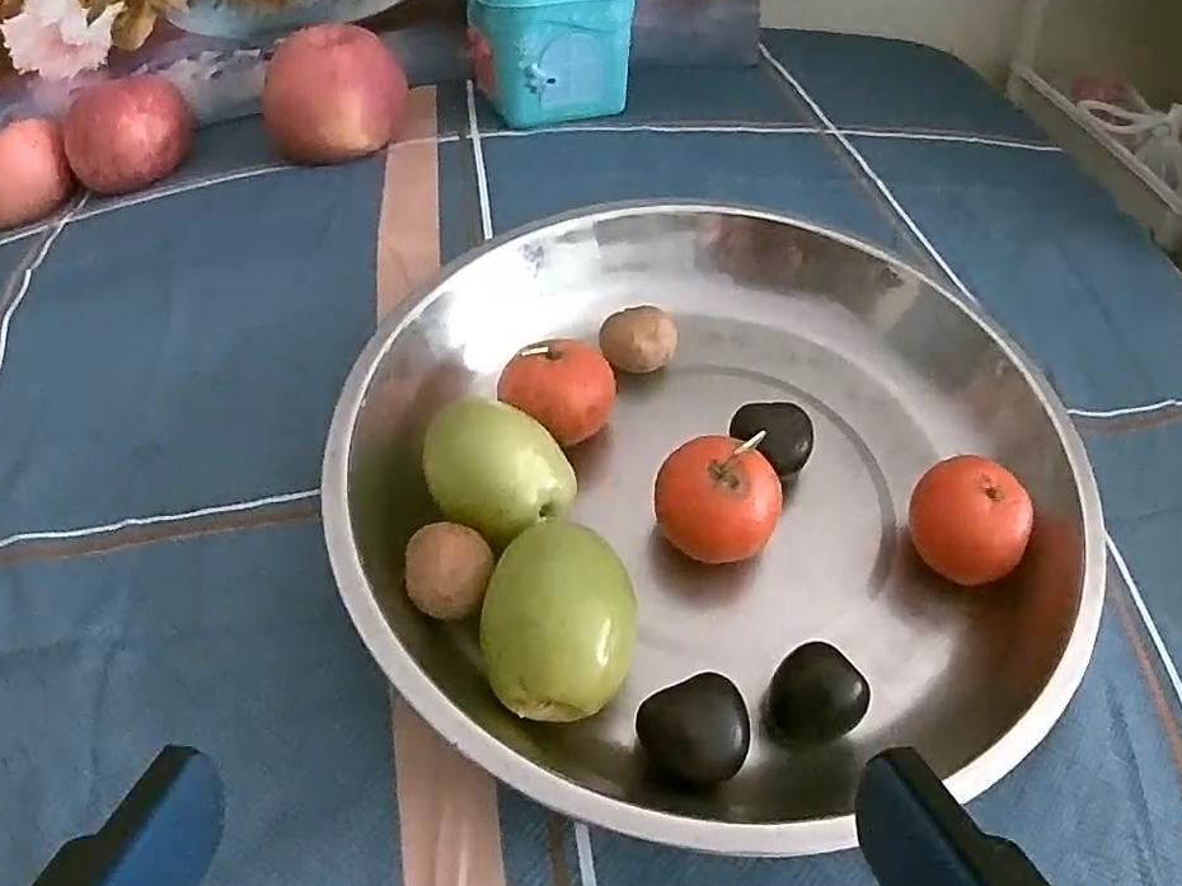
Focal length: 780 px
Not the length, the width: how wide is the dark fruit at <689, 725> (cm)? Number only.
2.7
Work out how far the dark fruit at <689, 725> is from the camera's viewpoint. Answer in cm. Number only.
17.9
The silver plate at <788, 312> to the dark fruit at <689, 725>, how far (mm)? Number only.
175
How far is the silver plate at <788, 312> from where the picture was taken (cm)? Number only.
27.9
